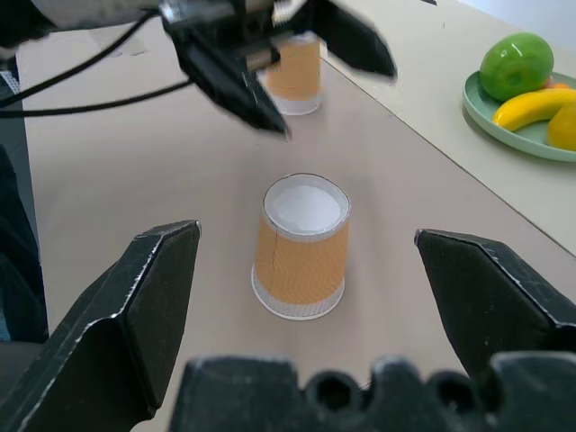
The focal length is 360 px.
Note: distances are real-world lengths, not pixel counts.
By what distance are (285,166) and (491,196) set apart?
7.92 inches

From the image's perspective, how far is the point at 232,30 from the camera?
20.6cm

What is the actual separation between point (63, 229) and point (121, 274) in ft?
0.884

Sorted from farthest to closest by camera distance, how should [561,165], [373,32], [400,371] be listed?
[561,165] > [373,32] > [400,371]

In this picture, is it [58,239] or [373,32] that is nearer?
[373,32]

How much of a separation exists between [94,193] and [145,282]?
293 mm

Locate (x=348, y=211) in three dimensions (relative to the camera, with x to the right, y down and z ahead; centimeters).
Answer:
(3.8, -0.2, 21.5)

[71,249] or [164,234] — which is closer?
[164,234]

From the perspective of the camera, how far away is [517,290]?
0.211ft

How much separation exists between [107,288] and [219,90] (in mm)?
153

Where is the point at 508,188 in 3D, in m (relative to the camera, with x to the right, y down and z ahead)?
(0.220, -0.026, 0.348)

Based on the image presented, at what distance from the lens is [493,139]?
40.2cm

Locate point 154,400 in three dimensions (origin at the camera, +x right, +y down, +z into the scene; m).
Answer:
(-0.025, 0.035, 0.066)

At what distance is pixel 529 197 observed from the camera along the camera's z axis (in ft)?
1.118

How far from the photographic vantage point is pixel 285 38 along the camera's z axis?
0.241 metres

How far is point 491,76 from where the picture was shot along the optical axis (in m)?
0.427

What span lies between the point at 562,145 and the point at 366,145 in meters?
0.200

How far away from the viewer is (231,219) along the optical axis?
0.305 m

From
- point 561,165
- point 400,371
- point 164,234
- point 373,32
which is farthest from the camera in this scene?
point 561,165

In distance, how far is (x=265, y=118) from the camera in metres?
0.200

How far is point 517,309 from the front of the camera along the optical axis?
0.210 feet

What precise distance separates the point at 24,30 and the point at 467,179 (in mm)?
383

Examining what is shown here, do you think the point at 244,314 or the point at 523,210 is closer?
the point at 244,314
